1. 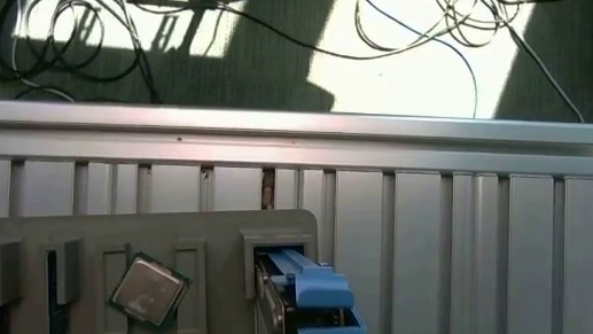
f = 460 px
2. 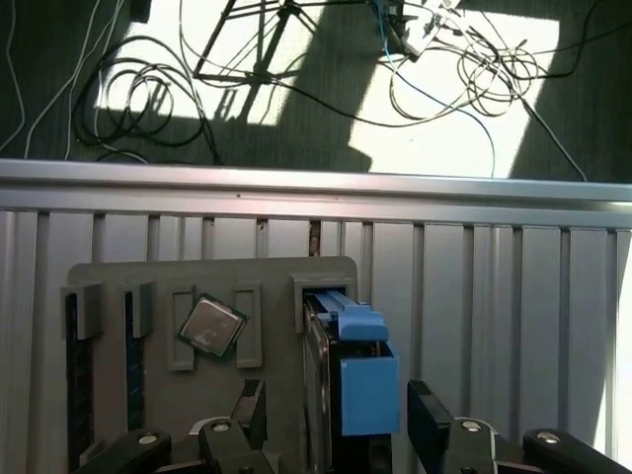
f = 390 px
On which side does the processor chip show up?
left
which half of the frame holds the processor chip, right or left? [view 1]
left
